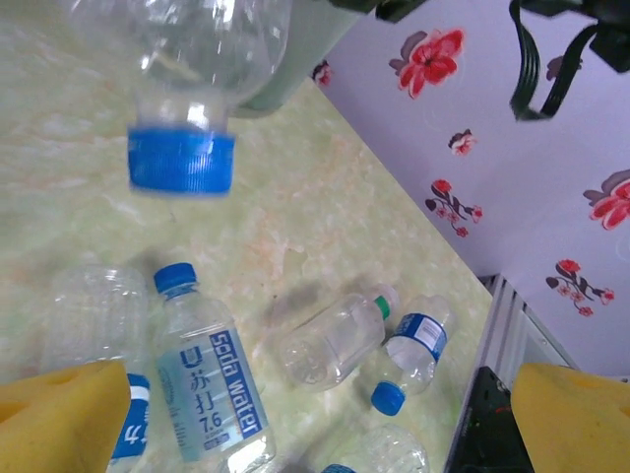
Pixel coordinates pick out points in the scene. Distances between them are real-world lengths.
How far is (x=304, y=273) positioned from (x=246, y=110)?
0.217 metres

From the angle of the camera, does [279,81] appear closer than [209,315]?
No

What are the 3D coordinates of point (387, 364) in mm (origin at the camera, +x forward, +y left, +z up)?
(419, -79, -139)

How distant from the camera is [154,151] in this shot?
0.349 feet

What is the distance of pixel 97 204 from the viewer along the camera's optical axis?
33.5 centimetres

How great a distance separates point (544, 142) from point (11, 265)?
651 millimetres

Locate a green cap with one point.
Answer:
(383, 306)

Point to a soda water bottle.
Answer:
(202,379)

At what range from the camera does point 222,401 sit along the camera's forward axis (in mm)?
265

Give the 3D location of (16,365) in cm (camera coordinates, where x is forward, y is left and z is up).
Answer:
(25.4, 19.8, -8.6)

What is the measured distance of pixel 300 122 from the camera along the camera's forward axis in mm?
558

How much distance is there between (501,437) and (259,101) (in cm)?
49.0

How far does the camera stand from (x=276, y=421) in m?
0.340

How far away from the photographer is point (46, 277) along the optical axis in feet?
0.944

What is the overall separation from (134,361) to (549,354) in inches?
27.14

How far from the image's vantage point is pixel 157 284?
304 millimetres

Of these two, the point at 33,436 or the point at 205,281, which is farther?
the point at 205,281

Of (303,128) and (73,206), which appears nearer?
(73,206)

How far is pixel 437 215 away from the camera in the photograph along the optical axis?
71.1 cm
